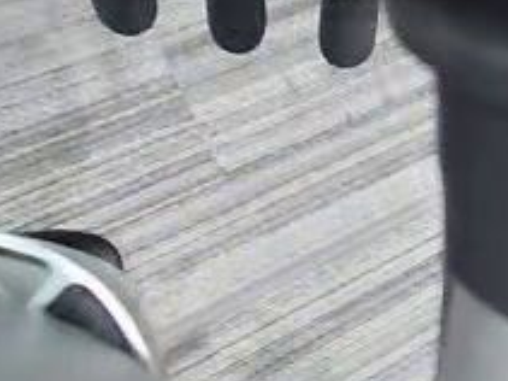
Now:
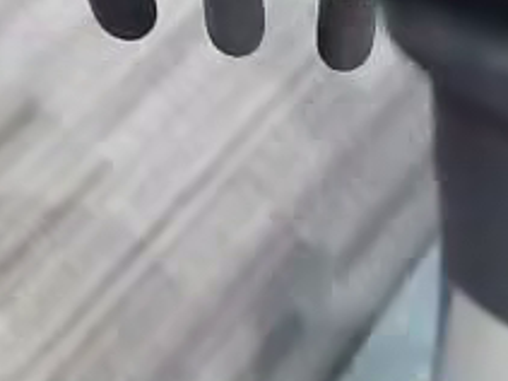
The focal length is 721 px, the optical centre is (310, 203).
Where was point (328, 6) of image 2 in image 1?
on the gripper
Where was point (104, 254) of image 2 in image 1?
out of view
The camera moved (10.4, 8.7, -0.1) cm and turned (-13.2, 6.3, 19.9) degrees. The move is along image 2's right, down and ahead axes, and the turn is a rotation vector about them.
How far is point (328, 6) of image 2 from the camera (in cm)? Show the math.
Match in image 1: it moves with the camera, so can't triangulate
Estimated depth ≈ 14.7 cm
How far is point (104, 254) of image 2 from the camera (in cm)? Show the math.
Match in image 1: out of view, so can't triangulate
Estimated depth ≈ 59.4 cm
